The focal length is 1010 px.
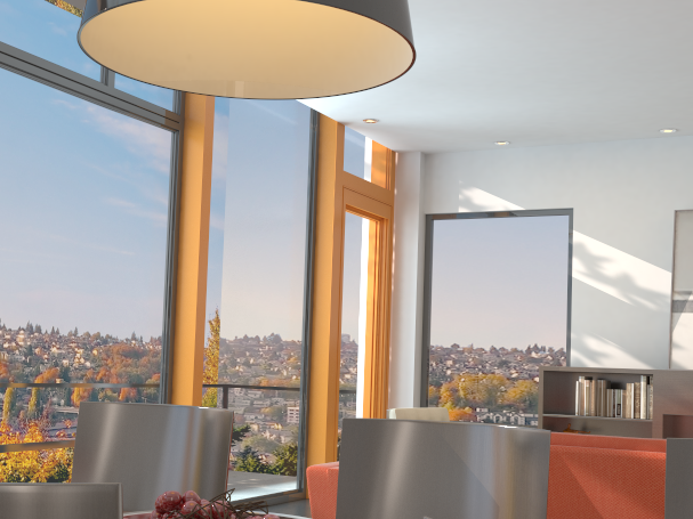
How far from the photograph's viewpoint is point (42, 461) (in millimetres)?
5556

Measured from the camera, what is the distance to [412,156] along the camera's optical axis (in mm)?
9643

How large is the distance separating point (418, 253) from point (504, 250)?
79cm

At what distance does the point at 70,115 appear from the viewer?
19.2ft

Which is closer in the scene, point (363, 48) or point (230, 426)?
point (363, 48)

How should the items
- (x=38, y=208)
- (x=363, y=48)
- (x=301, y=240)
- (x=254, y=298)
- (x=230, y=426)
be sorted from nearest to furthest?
1. (x=363, y=48)
2. (x=230, y=426)
3. (x=38, y=208)
4. (x=254, y=298)
5. (x=301, y=240)

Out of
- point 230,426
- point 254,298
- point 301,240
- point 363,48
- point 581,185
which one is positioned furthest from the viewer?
point 581,185

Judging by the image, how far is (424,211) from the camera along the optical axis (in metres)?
9.67

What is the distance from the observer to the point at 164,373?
6.58m

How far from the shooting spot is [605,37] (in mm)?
6273

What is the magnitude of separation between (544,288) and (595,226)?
27.8 inches

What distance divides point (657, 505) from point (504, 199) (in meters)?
5.67

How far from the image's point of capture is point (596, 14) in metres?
5.89

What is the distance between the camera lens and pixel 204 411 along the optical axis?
257cm

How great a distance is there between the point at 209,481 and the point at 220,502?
827 millimetres

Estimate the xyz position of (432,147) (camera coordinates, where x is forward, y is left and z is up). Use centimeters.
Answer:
(943, -79, 103)

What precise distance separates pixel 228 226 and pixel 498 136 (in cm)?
281

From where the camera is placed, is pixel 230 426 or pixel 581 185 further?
pixel 581 185

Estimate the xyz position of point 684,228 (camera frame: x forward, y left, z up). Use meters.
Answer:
(8.47, -2.78, 0.25)

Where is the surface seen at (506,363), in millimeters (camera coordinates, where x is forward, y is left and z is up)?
(9230, -1450, -946)

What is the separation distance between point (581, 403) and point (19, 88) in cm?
503

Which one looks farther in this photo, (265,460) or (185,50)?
(265,460)

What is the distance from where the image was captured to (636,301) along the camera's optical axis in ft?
28.6
